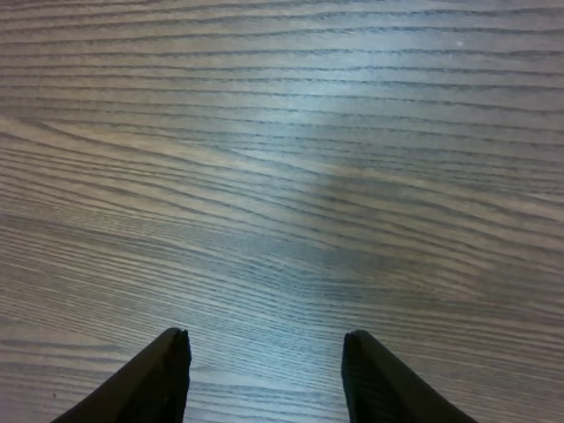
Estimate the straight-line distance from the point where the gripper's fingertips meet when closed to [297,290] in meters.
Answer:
0.17

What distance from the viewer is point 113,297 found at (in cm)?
28.0

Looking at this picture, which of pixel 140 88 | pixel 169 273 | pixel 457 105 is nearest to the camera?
pixel 457 105

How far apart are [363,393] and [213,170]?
0.19 metres

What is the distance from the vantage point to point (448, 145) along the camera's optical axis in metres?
0.23

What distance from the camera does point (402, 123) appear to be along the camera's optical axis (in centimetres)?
22.7

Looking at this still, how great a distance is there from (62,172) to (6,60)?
84 mm

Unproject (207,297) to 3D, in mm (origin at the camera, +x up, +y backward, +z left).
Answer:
(-61, -269, 53)

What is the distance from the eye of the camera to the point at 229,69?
233 millimetres

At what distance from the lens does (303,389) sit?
0.904 ft

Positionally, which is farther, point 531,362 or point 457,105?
point 531,362

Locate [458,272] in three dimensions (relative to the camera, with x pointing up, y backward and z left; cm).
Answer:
(-3.8, -24.2, -11.0)

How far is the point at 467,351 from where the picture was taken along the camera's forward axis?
25.3cm

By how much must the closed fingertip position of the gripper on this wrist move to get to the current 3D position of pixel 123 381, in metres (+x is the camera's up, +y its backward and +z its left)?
(0.005, 0.031, 0.023)

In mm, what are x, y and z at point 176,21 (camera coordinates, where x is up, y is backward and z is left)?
(117, -230, 65)

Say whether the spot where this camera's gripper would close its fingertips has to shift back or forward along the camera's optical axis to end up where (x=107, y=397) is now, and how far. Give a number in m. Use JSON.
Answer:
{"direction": "back", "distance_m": 0.036}

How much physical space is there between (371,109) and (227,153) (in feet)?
0.30

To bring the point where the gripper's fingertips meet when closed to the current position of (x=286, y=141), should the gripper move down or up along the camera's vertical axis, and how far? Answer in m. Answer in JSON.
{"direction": "up", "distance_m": 0.078}

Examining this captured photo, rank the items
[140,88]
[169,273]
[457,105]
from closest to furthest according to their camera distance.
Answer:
[457,105], [140,88], [169,273]

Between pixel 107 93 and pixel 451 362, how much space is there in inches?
11.38

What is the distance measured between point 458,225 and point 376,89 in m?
0.10

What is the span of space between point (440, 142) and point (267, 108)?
4.11 inches

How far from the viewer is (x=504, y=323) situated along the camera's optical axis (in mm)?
246

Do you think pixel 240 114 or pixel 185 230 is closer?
pixel 240 114

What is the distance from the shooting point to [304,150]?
23.8 centimetres

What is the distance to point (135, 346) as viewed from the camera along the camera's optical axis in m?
0.29

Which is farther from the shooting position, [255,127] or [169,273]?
[169,273]
